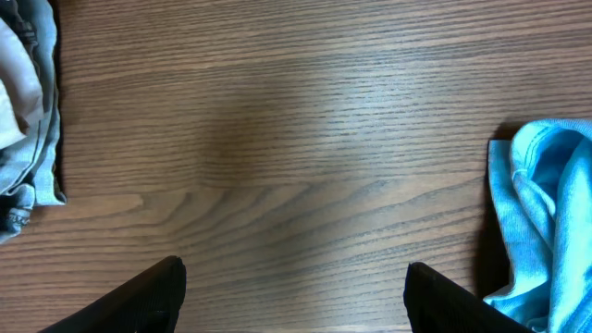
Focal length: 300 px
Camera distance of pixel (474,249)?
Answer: 22.5 cm
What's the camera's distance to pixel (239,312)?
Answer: 24.4 cm
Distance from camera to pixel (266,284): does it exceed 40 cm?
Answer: no
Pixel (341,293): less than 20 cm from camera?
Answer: no
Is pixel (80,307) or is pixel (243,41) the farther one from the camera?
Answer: pixel (80,307)
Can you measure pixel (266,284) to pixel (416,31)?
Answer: 21.6 cm
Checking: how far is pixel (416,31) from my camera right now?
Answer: 20.3 cm
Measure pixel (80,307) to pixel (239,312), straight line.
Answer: 13.6 cm
